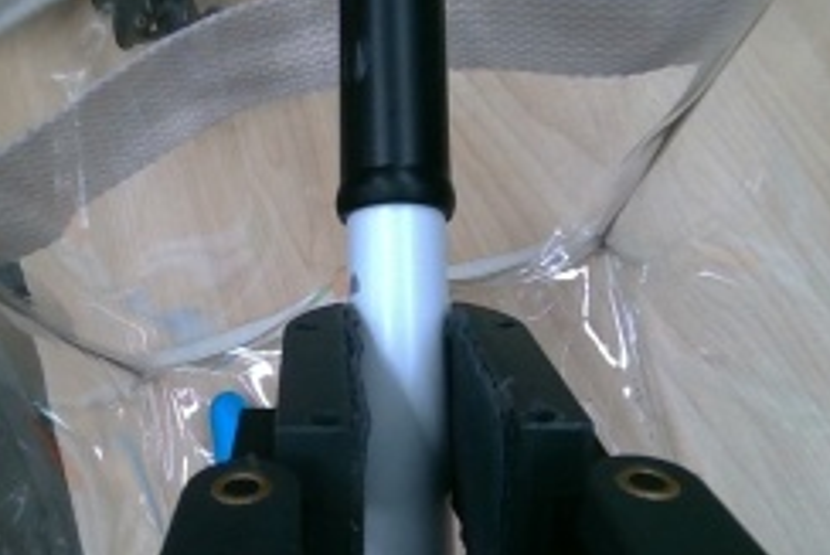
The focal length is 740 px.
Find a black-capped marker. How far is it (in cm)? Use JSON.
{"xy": [396, 161], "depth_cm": 12.1}
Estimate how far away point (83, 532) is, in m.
0.293
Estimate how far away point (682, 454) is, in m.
0.277
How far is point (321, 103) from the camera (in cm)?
33.4
